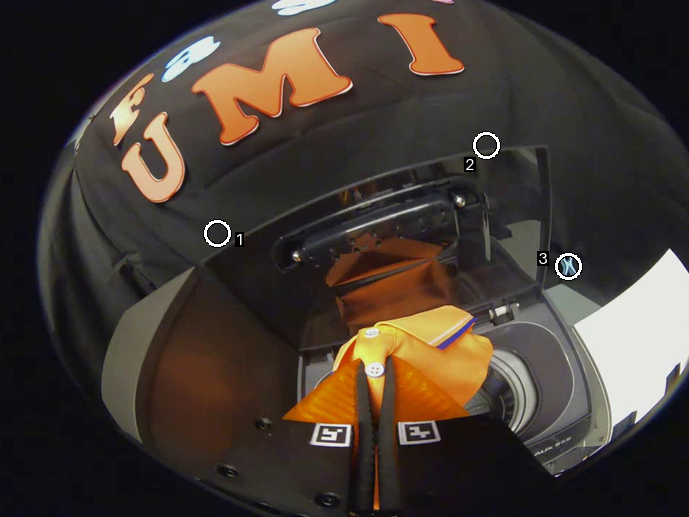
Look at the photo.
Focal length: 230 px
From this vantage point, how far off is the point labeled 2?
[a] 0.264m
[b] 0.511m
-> [b] 0.511m
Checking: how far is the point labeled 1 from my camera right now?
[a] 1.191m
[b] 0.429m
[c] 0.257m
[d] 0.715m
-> [d] 0.715m
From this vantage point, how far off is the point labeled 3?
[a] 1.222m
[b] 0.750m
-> [b] 0.750m
